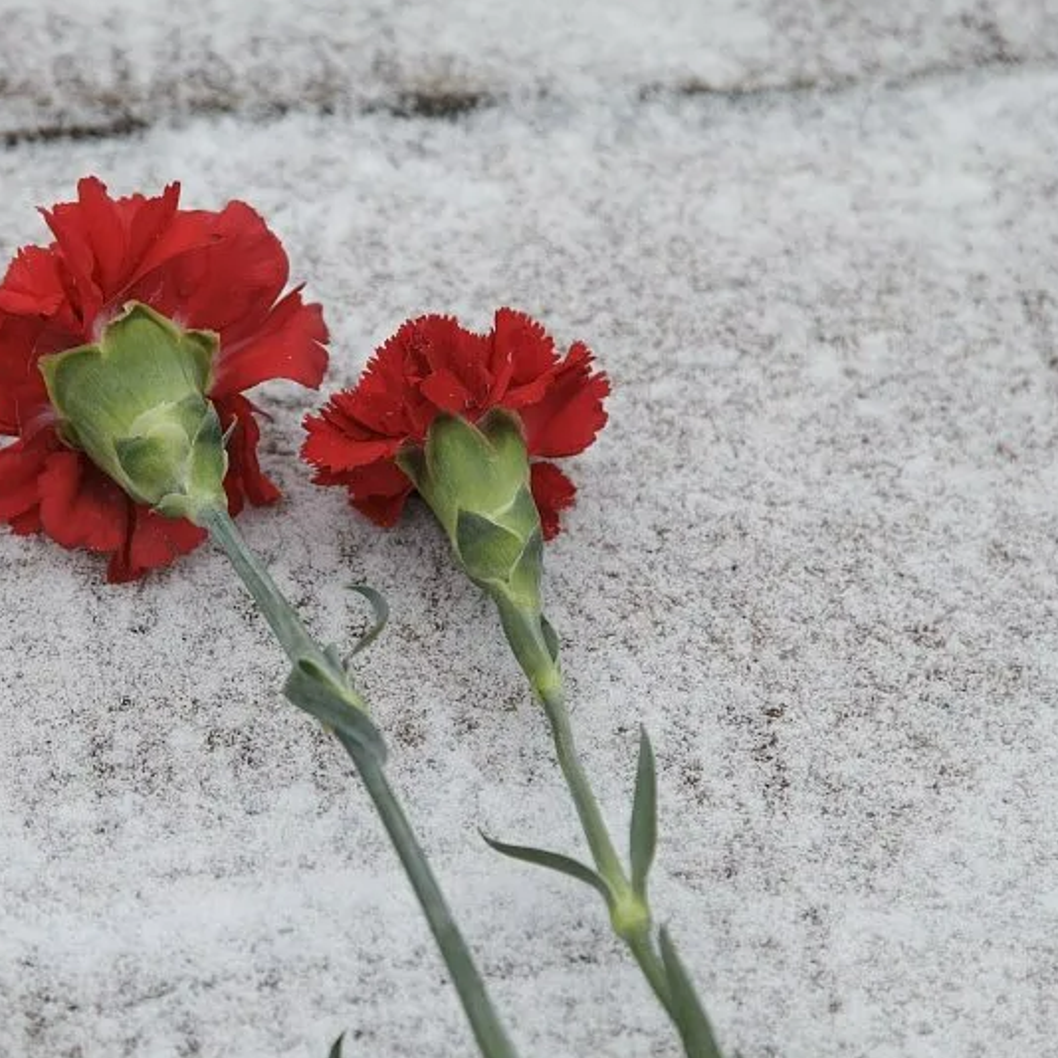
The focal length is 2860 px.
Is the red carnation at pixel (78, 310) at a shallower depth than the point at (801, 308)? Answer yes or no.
Yes
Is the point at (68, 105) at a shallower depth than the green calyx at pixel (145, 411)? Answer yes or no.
No
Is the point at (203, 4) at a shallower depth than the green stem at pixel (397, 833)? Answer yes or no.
No
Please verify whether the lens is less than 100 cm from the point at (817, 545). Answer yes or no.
Yes
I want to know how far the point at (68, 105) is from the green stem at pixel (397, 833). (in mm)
Around 208 mm
